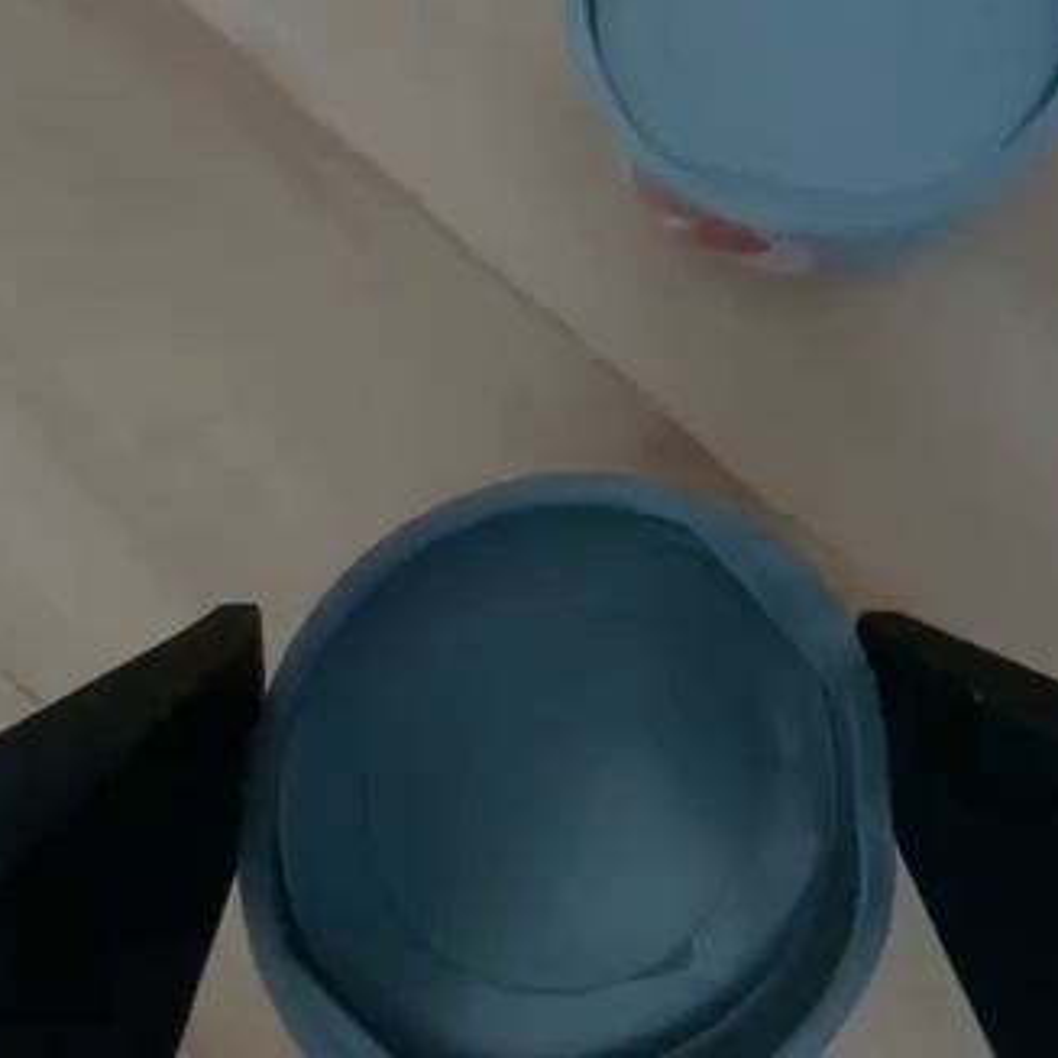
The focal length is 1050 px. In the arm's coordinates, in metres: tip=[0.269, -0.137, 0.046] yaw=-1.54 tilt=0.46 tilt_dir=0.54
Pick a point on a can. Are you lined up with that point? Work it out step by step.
Can: pixel (564, 774)
Where the gripper would land: (587, 670)
Offset right in the image ≈ -0.002 m
Offset up in the image ≈ -0.011 m
Image right, in the arm's axes = (cos(yaw), sin(yaw)) = (cos(-1.54), sin(-1.54)) = (0.031, -1.000)
Image up, in the arm's axes = (-sin(yaw), cos(yaw)) = (1.000, 0.031)
Move = offset right × image right + offset up × image up = -0.002 × (0.031, -1.000) + (-0.011) × (1.000, 0.031) = (-0.011, 0.002) m
New position = tip + move = (0.269, -0.137) + (-0.011, 0.002) = (0.258, -0.135) m
Length of the move = √((-0.011)² + 0.002²) = 0.011 m
Lined up (within 0.02 m)? 0.011 < 0.02, so yes
